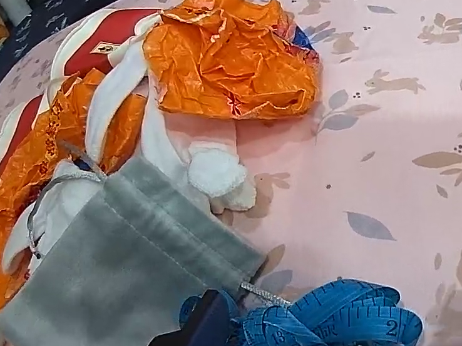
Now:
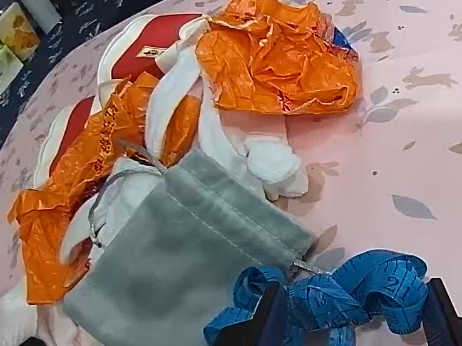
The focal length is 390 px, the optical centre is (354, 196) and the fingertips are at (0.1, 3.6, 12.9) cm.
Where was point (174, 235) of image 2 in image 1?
[113, 250]
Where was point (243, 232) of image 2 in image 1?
[186, 249]
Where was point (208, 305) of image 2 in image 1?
[149, 328]
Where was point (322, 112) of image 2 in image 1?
[275, 117]
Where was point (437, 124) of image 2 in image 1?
[400, 133]
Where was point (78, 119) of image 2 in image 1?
[29, 118]
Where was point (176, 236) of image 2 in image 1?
[115, 251]
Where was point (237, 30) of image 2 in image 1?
[188, 24]
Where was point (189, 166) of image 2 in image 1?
[131, 174]
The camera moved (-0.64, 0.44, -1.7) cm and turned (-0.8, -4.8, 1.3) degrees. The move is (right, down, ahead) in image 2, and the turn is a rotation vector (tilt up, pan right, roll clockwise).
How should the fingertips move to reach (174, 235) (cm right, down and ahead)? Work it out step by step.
Same point in image 1: (113, 250)
Lens distortion: too large to triangulate
Depth by eye ~ 14.8 cm
Right of the camera ~ -7.4 cm
Down from the camera ~ 1.6 cm
Offset = (right, down, depth) - fingertips = (-7.4, 1.6, 14.8) - (0.1, 3.6, 12.9) = (-7.5, -2.0, 1.9) cm
Between the fingers? no
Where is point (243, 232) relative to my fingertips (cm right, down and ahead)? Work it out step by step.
Same point in image 1: (186, 249)
Lens distortion: too large to triangulate
Depth by eye ~ 15.6 cm
Right of the camera ~ -4.6 cm
Down from the camera ~ 1.5 cm
Offset = (right, down, depth) - fingertips = (-4.6, 1.5, 15.6) - (0.1, 3.6, 12.9) = (-4.7, -2.1, 2.7) cm
Between the fingers? no
